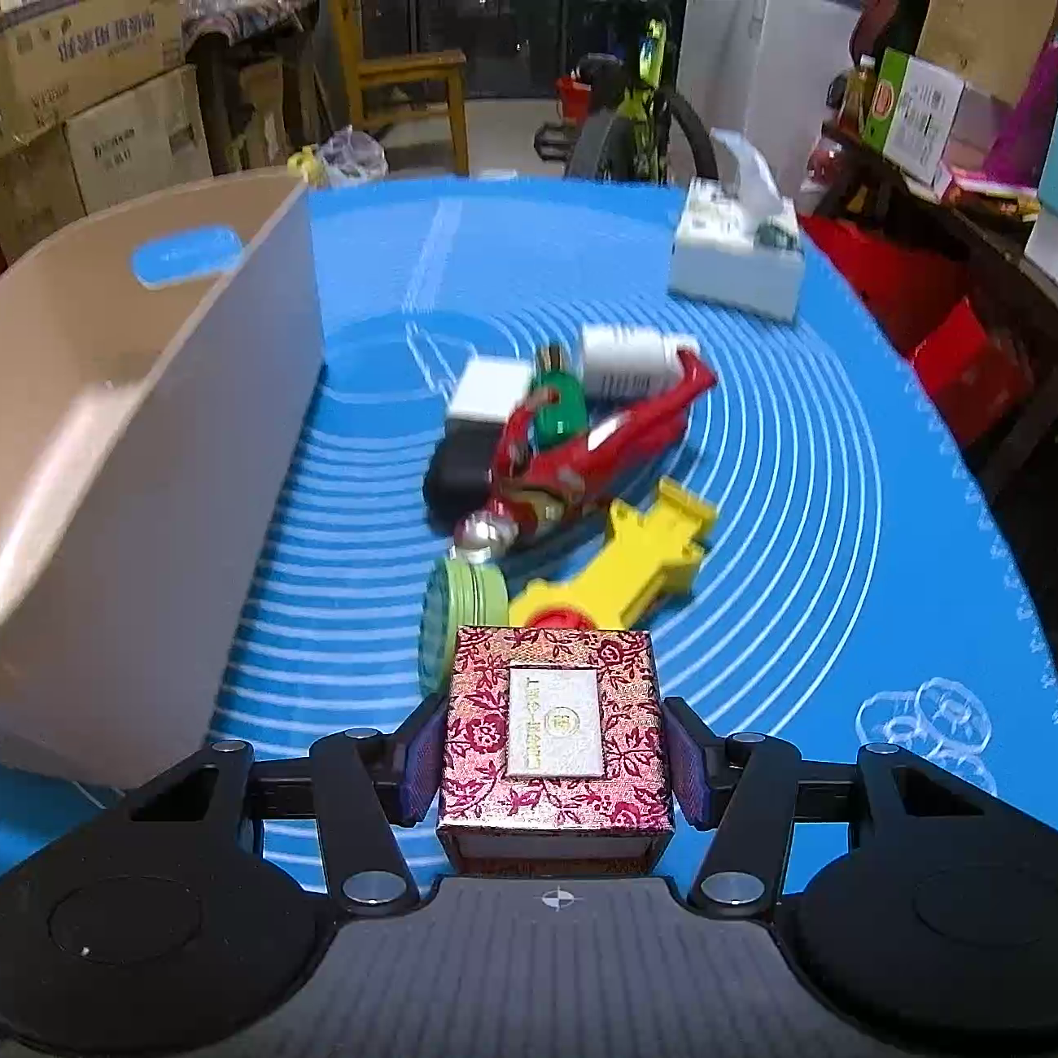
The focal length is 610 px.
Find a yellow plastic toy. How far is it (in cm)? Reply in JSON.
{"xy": [634, 553], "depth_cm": 22.6}
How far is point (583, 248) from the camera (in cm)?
42.2
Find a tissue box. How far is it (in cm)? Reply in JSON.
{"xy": [736, 252], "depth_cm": 34.5}
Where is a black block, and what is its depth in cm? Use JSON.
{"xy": [459, 472], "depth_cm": 24.6}
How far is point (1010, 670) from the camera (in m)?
0.227
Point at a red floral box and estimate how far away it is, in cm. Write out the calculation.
Position in the image: (557, 732)
Edges: (444, 749), (663, 754)
Size in pixels = sqrt((663 - 444)**2 + (754 - 749)**2) = 219 px
Actual size ~ 4.2 cm
Distance from the camera = focal length * actual size / size in pixels = 610 * 4.2 / 219 = 11.7 cm
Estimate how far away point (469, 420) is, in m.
0.267
